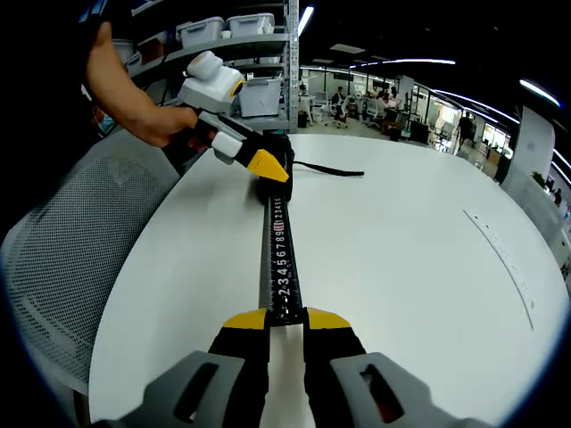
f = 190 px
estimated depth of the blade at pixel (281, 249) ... 164 mm
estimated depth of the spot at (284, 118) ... 1047 mm
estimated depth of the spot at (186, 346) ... 112 mm
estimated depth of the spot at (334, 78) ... 4676 mm
